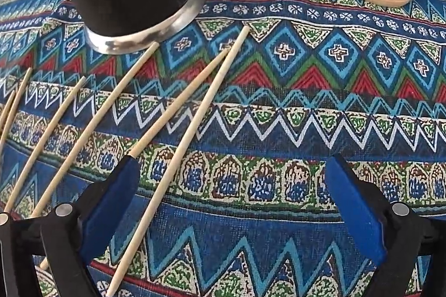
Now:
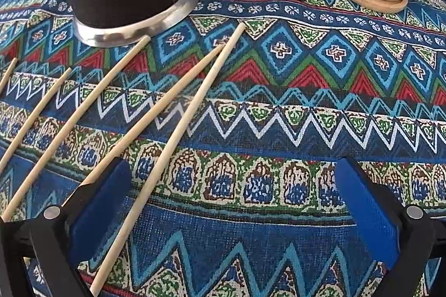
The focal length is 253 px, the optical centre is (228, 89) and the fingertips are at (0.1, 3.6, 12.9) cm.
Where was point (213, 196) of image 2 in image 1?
[220, 194]
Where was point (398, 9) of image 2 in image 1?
[403, 2]
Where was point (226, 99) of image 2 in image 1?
[231, 103]
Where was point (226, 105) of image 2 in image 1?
[232, 109]
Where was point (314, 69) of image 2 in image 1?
[316, 70]
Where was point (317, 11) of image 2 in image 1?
[320, 8]
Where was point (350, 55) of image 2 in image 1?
[352, 54]
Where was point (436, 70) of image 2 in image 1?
[440, 66]
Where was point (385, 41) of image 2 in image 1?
[389, 37]
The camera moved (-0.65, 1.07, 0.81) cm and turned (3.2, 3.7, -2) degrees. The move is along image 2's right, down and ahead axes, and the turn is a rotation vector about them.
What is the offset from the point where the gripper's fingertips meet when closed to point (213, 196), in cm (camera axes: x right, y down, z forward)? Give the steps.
In image 1: (220, 194)
Lens distortion: small
Corrected for the turn = (220, 194) rotated by (-3.2, -3.7, 2) degrees = (199, 211)
Shift in y = 211 - 196 = 15 px
Pixels from centre = 211 - 89 = 122 px
Depth = (focal length * move down - pixels from centre * move ahead) / shift = (253 * 1.07 - 122 * 0.81) / 15 = (270.71 - 98.82) / 15 = 171.89 / 15 = 11.5 cm
Right of the camera ≈ -0.7 cm
Down from the camera ≈ 5.2 cm
From the fingertips = (right, down, depth) - fingertips = (-0.7, 5.2, 11.5) - (0.1, 3.6, 12.9) = (-0.8, 1.6, -1.4) cm
Would closing now pinch that exact spot? maybe
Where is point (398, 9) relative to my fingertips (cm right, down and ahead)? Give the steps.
In image 1: (403, 2)
Lens distortion: too large to triangulate
Depth ≈ 18.0 cm
Right of the camera ≈ 15.2 cm
Down from the camera ≈ -7.2 cm
From the fingertips = (right, down, depth) - fingertips = (15.2, -7.2, 18.0) - (0.1, 3.6, 12.9) = (15.1, -10.8, 5.1) cm
Would closing now pinch that exact spot? no
